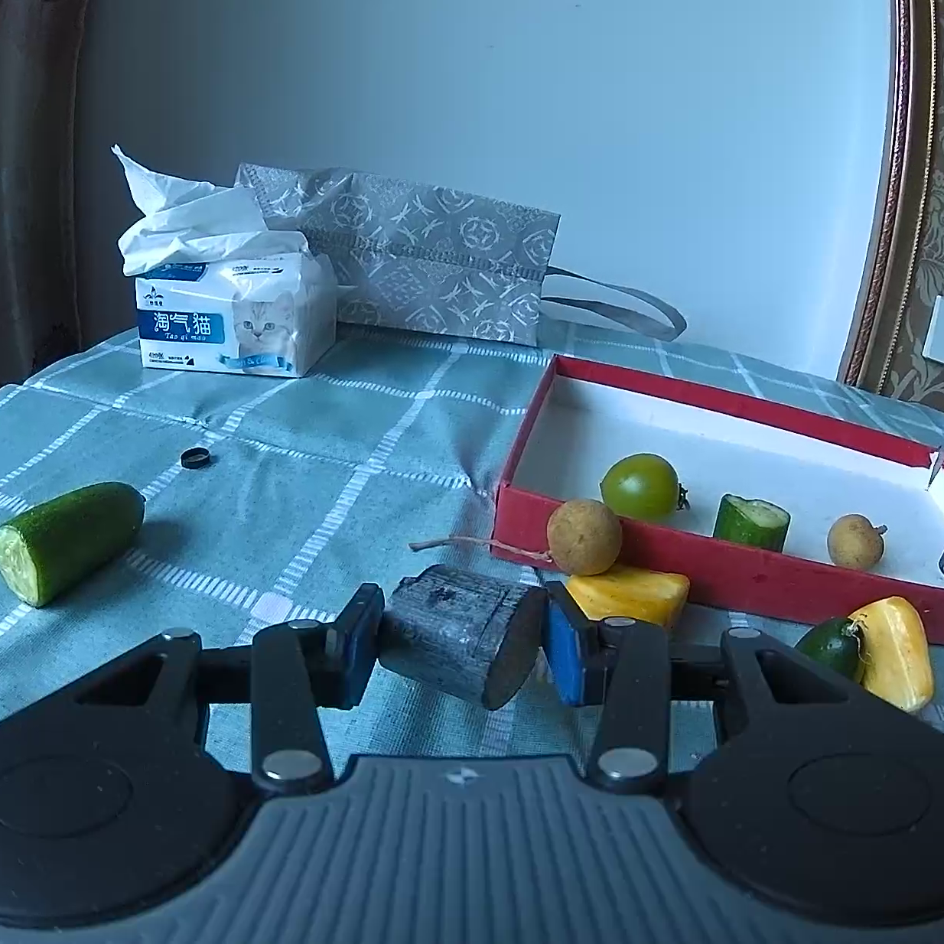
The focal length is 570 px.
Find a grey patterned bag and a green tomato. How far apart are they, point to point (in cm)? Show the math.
Grey patterned bag: pixel (422, 258), depth: about 46.0 cm
Green tomato: pixel (639, 486), depth: about 24.1 cm
Offset across the image: about 21.2 cm
Depth offset = 46.0 - 24.1 = 21.9 cm
Distance = sqrt(offset across the image^2 + depth offset^2) = sqrt(21.2^2 + 21.9^2) = 30.5 cm
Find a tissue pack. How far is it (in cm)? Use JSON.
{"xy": [261, 314], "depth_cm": 34.7}
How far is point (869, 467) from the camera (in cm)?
33.4
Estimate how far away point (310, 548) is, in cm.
22.4
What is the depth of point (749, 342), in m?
0.72
